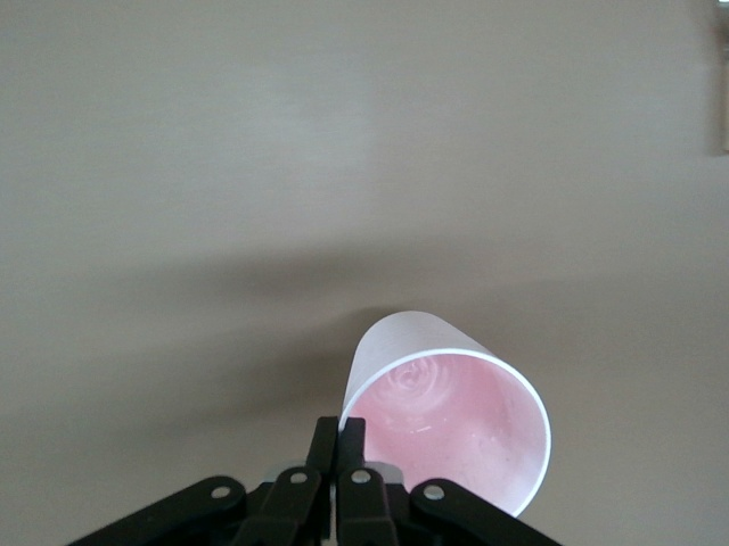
Of the surface at (267, 361) and the cup @ (456, 421), the one nearer the lens is the cup @ (456, 421).
The depth of the surface at (698, 363) is 13.0 inches.
Measured in 3D, the distance from the cup @ (456, 421) to the surface at (698, 363) is 9.2 inches.
As far as I can tell, the surface at (691, 418) is 13.2 inches from the camera.
